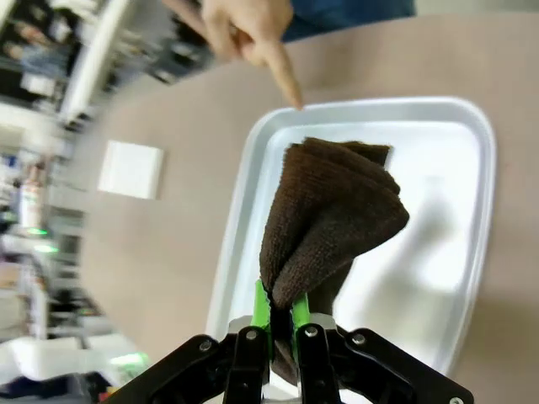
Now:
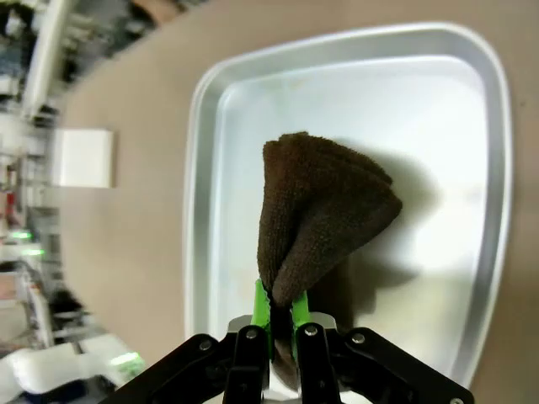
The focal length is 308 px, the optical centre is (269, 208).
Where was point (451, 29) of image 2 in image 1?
[457, 103]
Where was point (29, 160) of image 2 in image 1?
[55, 160]
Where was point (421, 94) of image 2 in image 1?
[429, 152]
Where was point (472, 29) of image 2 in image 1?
[475, 103]
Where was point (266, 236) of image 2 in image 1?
moved
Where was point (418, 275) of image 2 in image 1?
[414, 292]
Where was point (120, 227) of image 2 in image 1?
[156, 236]
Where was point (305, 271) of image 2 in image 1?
moved
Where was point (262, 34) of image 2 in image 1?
[310, 89]
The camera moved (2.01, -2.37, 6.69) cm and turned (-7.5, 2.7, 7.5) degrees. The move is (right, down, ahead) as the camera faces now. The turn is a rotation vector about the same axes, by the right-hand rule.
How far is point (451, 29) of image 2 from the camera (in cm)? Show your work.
In image 1: (457, 103)
Lens distortion: too large to triangulate
Estimated depth ~ 16.4 cm
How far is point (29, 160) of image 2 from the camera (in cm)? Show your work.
In image 1: (55, 160)
Lens distortion: too large to triangulate
Estimated depth ~ 364.7 cm
